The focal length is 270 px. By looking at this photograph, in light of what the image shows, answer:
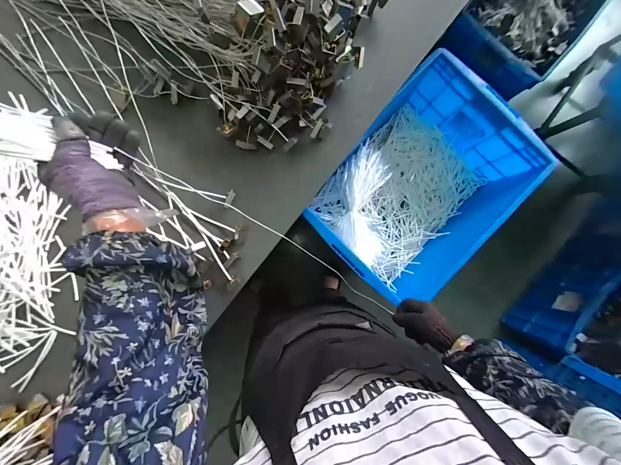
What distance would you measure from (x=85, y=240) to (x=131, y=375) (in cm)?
14.4

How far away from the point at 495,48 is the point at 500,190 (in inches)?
24.33

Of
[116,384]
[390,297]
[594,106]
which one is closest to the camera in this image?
[116,384]

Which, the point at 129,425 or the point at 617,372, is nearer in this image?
the point at 129,425

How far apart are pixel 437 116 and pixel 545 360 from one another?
35.94 inches

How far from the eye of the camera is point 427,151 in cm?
79.5

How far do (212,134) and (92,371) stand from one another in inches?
16.93

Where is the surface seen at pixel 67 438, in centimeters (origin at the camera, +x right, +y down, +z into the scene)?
(-21.0, 17.7, 23.0)

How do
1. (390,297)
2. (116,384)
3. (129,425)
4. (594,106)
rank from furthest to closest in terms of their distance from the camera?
(594,106) > (390,297) > (116,384) > (129,425)

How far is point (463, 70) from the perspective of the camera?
0.648m

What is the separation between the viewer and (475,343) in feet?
1.483

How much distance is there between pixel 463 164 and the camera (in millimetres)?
803

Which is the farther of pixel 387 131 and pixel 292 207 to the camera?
pixel 387 131

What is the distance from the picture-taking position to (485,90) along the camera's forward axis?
643mm

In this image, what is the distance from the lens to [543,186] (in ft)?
4.851

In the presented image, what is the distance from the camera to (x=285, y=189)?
21.59 inches

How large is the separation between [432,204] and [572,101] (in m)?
0.965

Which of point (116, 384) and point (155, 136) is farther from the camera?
point (155, 136)

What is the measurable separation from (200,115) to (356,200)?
43.1cm

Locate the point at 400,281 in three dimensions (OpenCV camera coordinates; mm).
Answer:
(260, 141, 770)

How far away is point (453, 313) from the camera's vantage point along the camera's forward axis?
3.265ft

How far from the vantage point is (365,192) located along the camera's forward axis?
29.60 inches

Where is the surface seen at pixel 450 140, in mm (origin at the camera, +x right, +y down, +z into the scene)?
(412, -270, 788)
